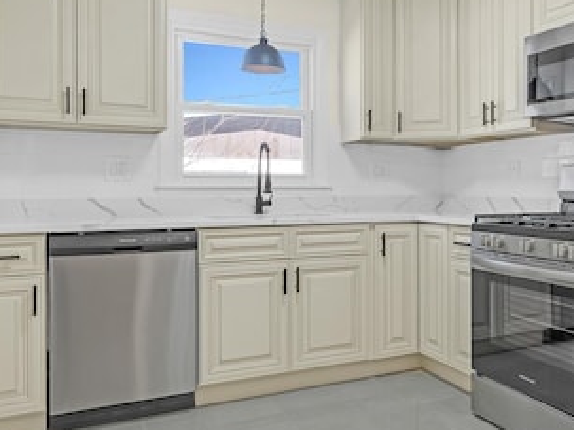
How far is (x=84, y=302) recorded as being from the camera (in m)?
3.01

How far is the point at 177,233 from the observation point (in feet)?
10.4

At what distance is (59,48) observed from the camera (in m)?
3.20

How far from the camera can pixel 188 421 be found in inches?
121

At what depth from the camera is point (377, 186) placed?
4.22 m

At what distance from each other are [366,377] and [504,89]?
1818 millimetres

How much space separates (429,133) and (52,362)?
2.40 meters

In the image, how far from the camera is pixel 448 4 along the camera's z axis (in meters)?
3.71

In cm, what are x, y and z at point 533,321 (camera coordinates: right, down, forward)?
(105, 45, 254)

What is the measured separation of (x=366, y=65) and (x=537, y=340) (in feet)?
6.73

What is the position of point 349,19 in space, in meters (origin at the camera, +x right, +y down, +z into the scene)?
(0.41, -1.27, 3.97)

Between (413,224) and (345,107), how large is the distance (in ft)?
3.16

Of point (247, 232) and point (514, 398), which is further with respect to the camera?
point (247, 232)

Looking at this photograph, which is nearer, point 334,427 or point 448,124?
point 334,427

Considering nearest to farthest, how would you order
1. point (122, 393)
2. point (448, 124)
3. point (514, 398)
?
point (514, 398) < point (122, 393) < point (448, 124)

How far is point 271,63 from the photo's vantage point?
3.53 metres

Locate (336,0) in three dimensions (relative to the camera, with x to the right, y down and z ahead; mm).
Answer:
(340, -1442, 4115)

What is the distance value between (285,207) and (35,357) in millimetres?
1666

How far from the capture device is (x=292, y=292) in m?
3.38

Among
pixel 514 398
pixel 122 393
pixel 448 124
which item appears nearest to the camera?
pixel 514 398

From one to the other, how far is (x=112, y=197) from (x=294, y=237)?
1.07 m

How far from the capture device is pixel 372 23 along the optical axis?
3834 millimetres

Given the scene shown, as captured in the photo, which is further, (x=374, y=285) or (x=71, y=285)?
(x=374, y=285)
